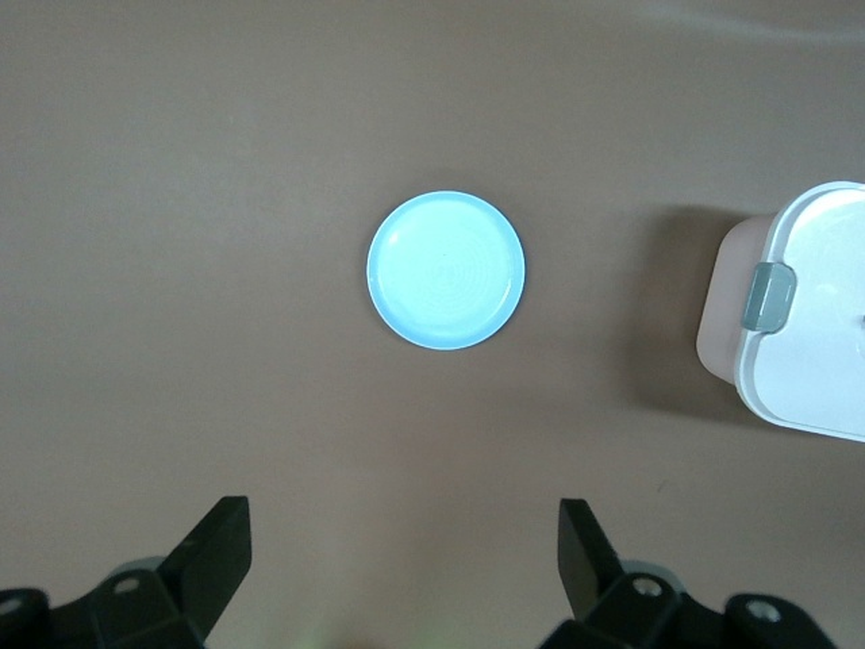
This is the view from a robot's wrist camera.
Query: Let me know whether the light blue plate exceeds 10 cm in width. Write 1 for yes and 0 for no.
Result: 1
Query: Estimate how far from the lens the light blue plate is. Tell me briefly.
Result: It's 62.7 cm away.
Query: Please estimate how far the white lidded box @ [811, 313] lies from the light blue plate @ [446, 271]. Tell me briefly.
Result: Close to 37.3 cm.
